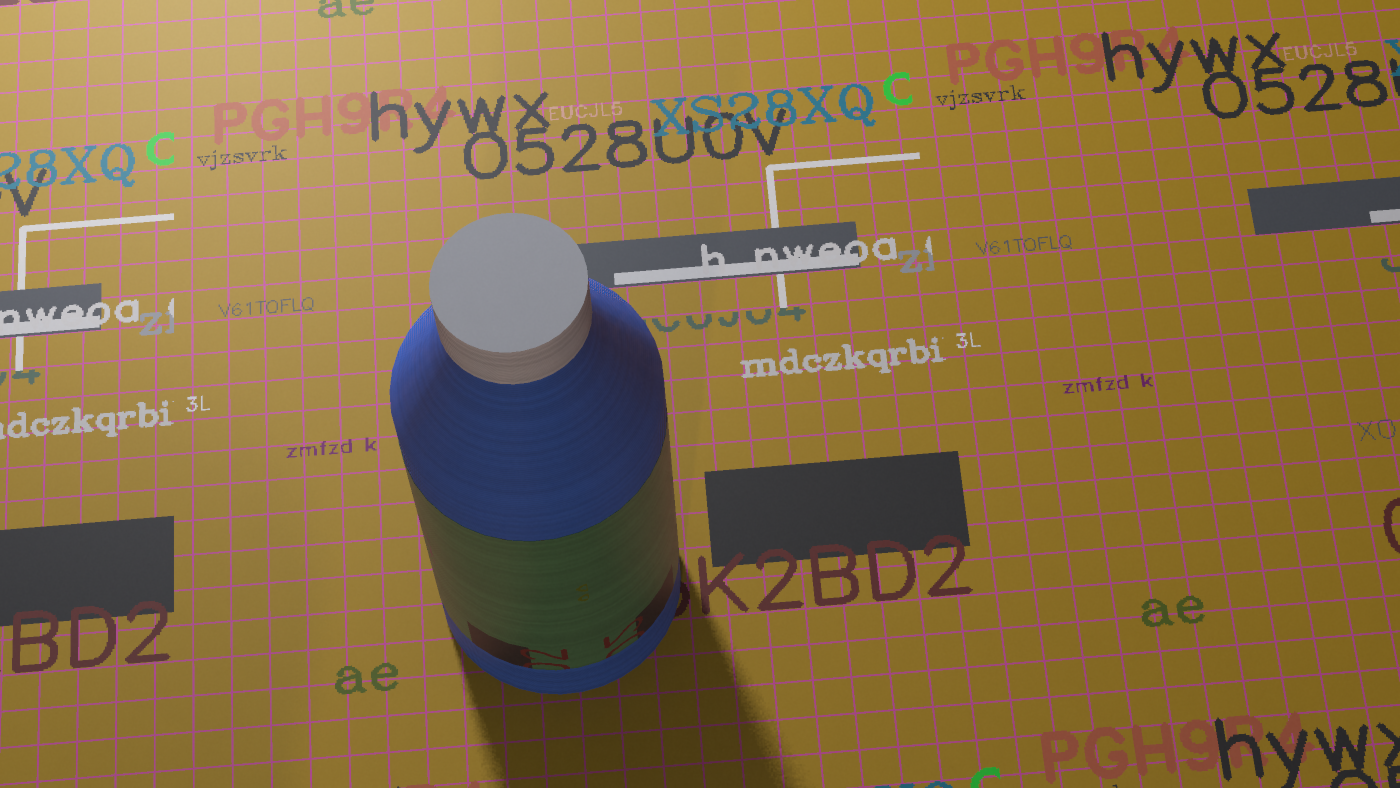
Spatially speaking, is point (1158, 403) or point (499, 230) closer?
point (499, 230)

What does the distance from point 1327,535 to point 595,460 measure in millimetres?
195

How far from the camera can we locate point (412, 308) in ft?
2.395

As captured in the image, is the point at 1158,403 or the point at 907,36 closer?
the point at 1158,403

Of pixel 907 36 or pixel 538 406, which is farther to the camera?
pixel 907 36

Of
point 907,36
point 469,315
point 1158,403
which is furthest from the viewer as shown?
point 907,36

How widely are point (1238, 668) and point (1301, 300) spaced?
97 millimetres

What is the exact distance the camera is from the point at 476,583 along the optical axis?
63.6 cm

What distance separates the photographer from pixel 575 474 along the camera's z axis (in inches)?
23.34

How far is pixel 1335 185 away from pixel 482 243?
0.844ft

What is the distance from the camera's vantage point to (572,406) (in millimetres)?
584

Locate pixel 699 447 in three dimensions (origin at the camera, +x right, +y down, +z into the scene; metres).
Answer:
(0.000, 0.013, 0.711)

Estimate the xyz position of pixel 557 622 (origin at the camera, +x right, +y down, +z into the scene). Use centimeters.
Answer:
(-3.0, 4.9, 64.7)

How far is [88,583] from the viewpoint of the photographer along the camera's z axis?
70.0cm

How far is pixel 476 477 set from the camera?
0.593 meters

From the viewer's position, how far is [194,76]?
0.762 m

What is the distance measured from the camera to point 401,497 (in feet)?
2.321

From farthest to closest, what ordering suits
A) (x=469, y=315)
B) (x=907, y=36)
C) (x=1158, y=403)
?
(x=907, y=36) > (x=1158, y=403) > (x=469, y=315)

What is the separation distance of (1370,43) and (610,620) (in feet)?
0.829

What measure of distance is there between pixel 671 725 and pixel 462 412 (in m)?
0.125

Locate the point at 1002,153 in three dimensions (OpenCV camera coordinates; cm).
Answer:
(7.4, -5.9, 74.5)

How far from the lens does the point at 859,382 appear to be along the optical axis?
718 millimetres

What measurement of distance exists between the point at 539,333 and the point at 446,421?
0.036 metres
